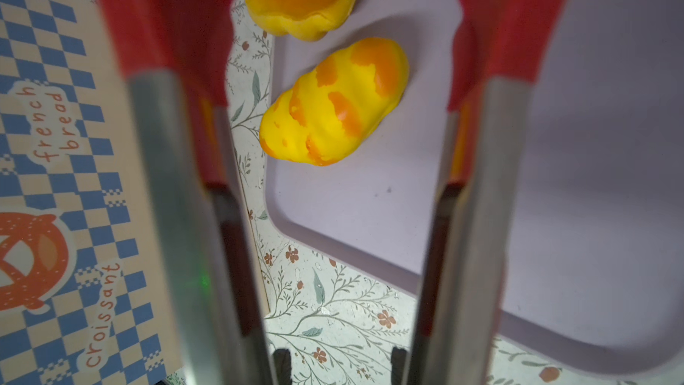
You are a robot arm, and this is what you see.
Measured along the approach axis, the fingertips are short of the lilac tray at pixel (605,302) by 3.4 cm.
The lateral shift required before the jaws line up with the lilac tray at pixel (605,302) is 13.5 cm to the right.
